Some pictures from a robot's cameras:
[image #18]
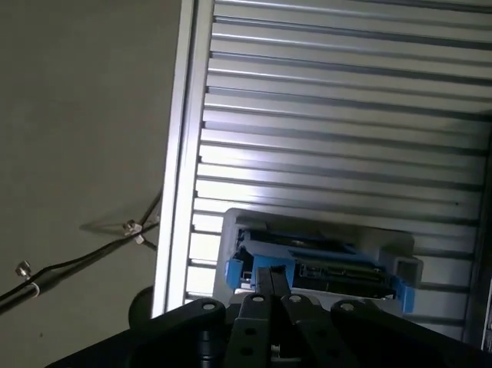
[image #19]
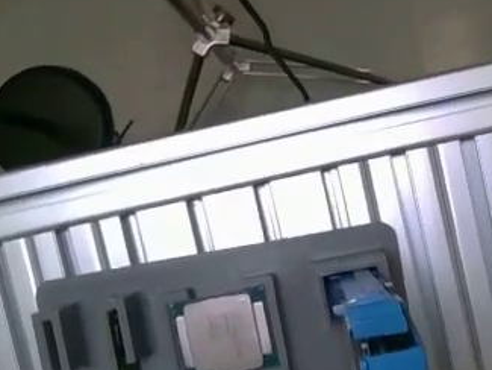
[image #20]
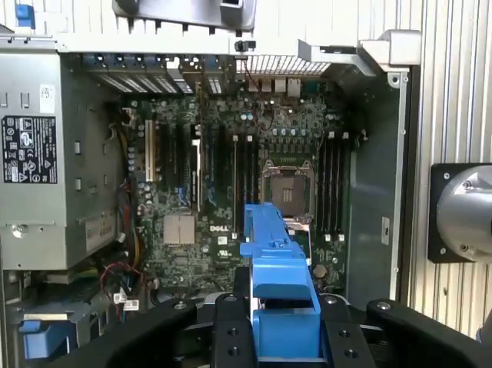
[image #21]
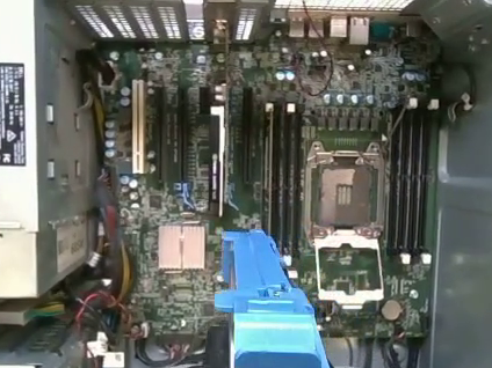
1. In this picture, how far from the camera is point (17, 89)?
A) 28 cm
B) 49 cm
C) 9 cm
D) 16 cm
A
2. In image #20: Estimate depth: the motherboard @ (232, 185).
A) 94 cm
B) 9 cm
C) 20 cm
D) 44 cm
D
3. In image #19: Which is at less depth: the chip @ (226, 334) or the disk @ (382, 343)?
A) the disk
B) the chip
A
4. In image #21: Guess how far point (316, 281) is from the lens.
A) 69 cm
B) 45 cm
B
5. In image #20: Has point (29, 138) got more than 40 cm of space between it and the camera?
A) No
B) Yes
A
